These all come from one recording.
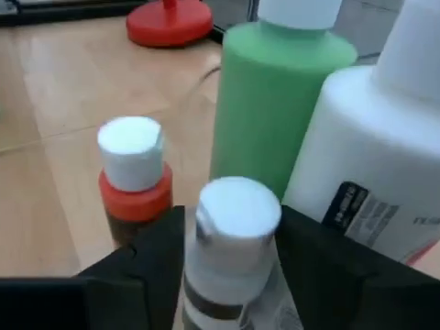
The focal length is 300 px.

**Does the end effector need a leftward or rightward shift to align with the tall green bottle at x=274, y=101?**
right

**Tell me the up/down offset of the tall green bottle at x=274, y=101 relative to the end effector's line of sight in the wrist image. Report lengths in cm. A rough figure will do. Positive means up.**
+4

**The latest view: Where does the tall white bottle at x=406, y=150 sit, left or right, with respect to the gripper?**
right

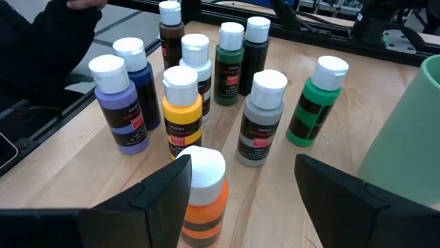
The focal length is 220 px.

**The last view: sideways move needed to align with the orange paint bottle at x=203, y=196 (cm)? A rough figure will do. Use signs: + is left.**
+2

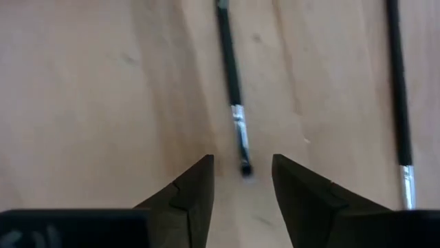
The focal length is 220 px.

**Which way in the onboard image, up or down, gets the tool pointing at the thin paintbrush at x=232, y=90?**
up

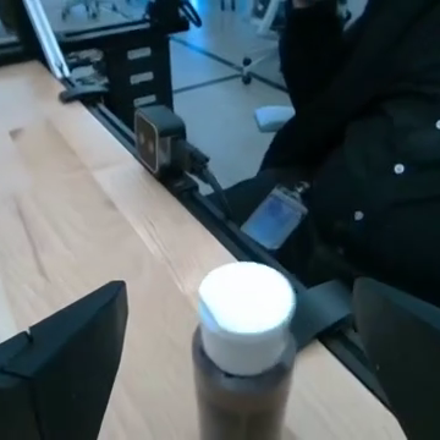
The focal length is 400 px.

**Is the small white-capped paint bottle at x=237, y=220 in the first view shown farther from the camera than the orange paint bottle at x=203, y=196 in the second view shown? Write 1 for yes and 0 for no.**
0

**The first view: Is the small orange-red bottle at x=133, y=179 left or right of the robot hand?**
left

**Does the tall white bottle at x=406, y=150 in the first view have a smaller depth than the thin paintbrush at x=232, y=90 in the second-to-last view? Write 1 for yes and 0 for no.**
1

